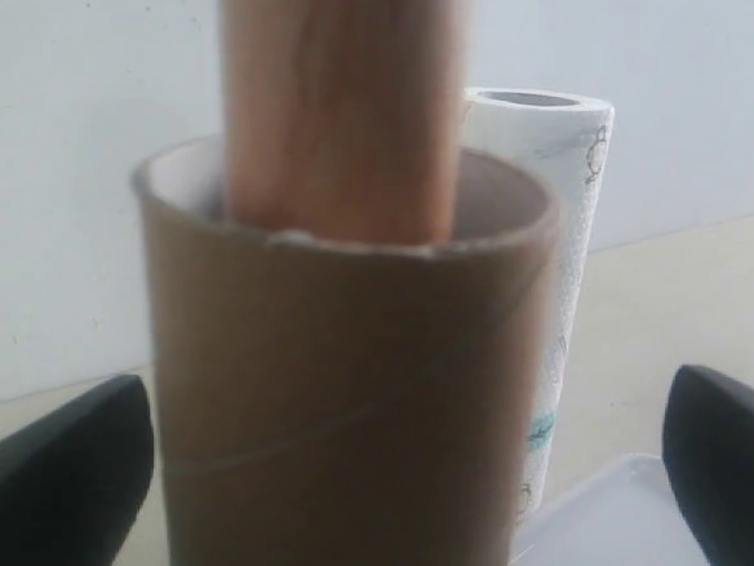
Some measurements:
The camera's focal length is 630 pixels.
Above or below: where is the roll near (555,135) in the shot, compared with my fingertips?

above

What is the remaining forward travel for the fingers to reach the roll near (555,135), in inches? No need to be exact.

approx. 7 in

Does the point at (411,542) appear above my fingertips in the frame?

no

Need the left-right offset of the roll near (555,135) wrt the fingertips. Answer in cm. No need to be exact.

right: 6 cm

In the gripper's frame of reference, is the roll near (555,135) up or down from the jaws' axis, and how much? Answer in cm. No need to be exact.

up: 3 cm

